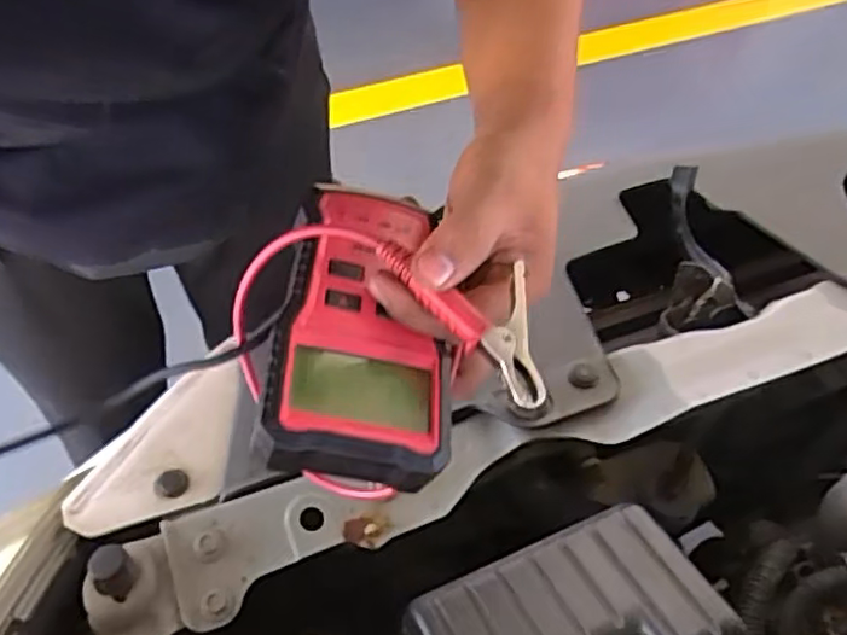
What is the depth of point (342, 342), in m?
0.344
